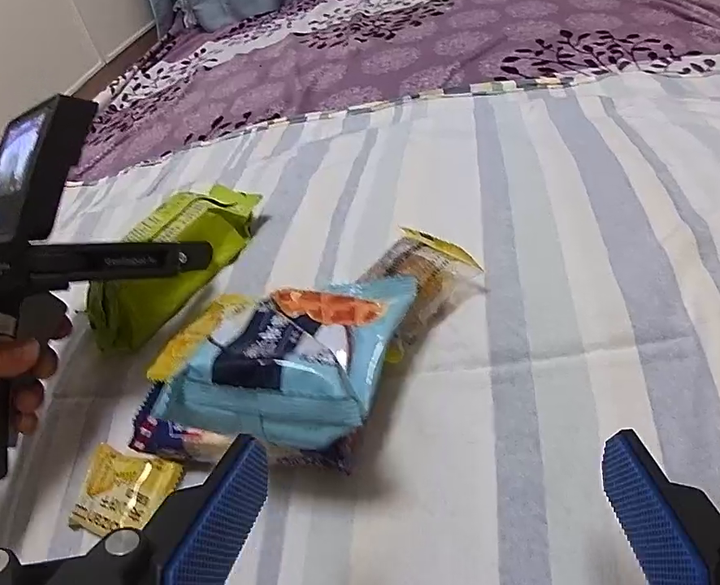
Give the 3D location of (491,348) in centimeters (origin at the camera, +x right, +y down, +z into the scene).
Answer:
(5.7, 2.5, 21.4)

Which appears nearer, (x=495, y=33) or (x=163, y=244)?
(x=163, y=244)

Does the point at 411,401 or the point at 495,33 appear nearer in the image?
the point at 411,401

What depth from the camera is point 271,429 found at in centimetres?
16.2

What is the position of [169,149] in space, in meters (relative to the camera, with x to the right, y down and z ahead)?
(-0.315, -0.230, 0.750)

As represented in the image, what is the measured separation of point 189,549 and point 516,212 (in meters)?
0.252

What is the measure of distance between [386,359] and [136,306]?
17.4cm

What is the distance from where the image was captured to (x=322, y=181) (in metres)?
0.378

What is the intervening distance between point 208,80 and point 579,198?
2.965 feet

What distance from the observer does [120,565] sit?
0.225 ft

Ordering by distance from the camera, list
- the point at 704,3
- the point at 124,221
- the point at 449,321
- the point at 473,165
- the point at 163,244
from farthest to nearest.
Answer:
the point at 704,3
the point at 124,221
the point at 473,165
the point at 163,244
the point at 449,321

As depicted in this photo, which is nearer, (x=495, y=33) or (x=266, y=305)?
(x=266, y=305)

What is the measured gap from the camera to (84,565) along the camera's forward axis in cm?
6.8

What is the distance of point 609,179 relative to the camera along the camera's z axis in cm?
27.3

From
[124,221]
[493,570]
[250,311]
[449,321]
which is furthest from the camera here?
[124,221]

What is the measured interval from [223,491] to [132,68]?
4.632 ft

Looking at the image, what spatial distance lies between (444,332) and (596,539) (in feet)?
0.383

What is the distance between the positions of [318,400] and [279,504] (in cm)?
7.2

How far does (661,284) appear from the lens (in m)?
0.203

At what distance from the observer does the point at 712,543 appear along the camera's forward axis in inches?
2.43

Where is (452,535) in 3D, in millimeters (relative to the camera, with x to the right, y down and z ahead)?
(31, 88, 163)

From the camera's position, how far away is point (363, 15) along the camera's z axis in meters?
0.950

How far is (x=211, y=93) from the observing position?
87.5 centimetres
